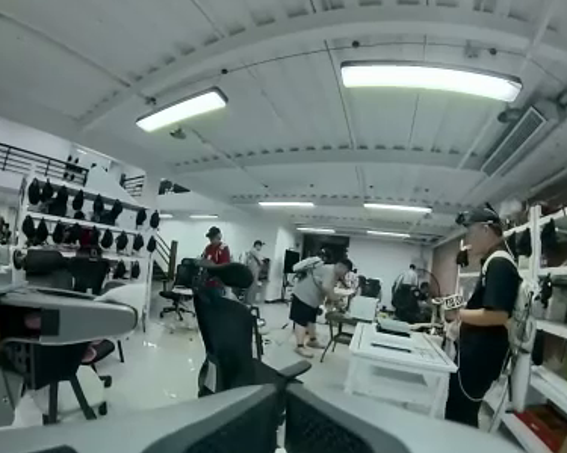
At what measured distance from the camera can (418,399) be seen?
897mm

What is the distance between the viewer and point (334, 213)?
492.3cm

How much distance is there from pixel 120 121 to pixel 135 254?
1956 millimetres

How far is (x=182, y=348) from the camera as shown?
7.914 feet

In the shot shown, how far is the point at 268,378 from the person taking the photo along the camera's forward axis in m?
1.209

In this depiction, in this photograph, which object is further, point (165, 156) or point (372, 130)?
point (165, 156)

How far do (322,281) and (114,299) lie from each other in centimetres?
283.9

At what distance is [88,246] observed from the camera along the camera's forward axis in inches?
86.82

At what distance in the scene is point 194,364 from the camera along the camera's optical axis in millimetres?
2047

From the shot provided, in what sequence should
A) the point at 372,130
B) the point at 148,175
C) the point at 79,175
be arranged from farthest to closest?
the point at 79,175, the point at 148,175, the point at 372,130

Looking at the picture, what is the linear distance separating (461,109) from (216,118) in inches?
104.63

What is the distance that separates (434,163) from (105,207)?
439.8 centimetres

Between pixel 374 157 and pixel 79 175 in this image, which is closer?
pixel 374 157

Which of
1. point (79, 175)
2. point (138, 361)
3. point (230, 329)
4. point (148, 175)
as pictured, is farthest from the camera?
point (79, 175)

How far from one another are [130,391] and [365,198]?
4.947m

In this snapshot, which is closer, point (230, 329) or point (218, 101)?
point (230, 329)

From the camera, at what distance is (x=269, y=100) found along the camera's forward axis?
7.733ft

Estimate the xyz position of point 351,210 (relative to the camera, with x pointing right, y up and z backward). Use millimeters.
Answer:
(1419, 356, -4746)

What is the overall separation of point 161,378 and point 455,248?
549.0 cm

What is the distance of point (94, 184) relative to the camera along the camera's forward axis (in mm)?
7093

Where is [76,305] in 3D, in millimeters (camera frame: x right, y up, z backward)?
(-144, -48, -119)

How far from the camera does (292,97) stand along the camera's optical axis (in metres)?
2.286

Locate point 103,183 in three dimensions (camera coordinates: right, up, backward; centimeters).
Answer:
(-656.9, 186.2, -729.8)
